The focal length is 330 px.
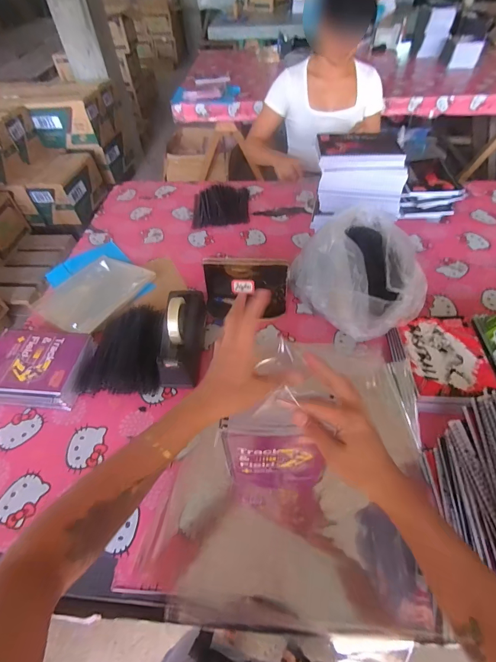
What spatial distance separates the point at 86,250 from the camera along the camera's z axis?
1.041 meters

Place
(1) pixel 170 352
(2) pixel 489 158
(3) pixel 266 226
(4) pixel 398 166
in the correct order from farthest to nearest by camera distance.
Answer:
1. (2) pixel 489 158
2. (3) pixel 266 226
3. (4) pixel 398 166
4. (1) pixel 170 352

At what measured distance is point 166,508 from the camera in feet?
1.776

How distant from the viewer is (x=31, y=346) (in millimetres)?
726

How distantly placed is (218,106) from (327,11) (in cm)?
100.3

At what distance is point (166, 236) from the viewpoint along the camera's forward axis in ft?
3.510

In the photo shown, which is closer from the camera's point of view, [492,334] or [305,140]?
[492,334]

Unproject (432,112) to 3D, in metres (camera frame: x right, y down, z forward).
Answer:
(1.033, -1.225, 1.875)

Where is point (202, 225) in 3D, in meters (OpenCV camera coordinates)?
(-0.148, -0.341, 1.081)

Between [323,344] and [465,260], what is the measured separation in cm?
51.5

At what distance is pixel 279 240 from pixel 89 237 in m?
0.609

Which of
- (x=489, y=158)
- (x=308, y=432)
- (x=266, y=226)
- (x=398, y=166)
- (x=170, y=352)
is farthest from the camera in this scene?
(x=489, y=158)

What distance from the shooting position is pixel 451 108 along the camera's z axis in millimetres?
1894

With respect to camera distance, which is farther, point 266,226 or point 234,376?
point 266,226

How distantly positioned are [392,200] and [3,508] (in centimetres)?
103.2

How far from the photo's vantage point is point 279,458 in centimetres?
50.3

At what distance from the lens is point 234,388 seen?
1.323 ft

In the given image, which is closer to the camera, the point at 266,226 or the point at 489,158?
the point at 266,226

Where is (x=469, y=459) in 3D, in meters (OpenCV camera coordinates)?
(0.309, 0.180, 0.467)

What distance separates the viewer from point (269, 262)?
0.776 m

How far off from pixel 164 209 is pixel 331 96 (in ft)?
2.359

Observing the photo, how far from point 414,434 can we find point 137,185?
1250mm

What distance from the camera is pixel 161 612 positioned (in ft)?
1.585
